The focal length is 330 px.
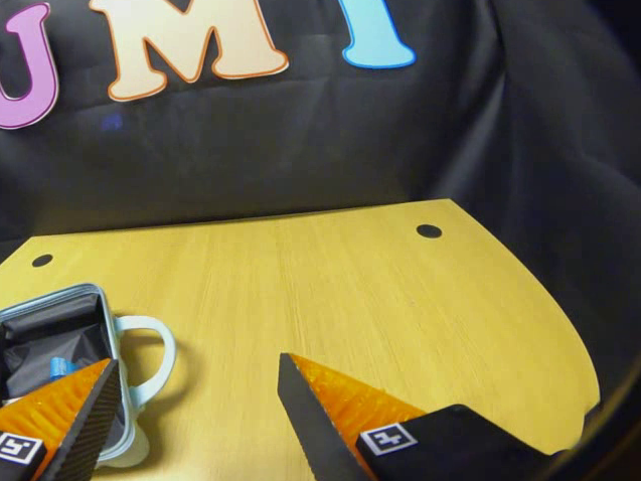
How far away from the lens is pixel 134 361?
36.2 cm

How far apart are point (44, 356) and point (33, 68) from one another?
2.169ft

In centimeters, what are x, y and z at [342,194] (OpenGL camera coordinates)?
(5.5, 11.7, -74.0)

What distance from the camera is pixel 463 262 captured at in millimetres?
582

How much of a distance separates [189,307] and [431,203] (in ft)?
2.08

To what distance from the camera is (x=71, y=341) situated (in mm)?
340

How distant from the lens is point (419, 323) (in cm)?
45.6

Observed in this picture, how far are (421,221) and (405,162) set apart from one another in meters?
0.16

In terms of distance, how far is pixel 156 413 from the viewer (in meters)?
0.30

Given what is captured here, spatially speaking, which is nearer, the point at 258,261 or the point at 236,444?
the point at 236,444

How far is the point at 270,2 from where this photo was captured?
1.578 ft

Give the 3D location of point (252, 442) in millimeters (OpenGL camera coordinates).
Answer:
(-48, -249, -284)

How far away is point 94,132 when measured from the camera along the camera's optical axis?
1.681 ft

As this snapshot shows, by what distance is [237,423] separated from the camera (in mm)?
304

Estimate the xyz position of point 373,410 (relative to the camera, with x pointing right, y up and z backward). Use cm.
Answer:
(2.7, -7.1, -10.7)

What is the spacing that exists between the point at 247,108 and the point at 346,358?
1.755ft

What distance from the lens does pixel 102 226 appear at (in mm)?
644

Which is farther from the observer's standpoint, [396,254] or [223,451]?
[396,254]

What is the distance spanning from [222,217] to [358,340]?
0.45 metres

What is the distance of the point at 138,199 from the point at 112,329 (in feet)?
1.35

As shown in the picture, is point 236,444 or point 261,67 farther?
point 261,67
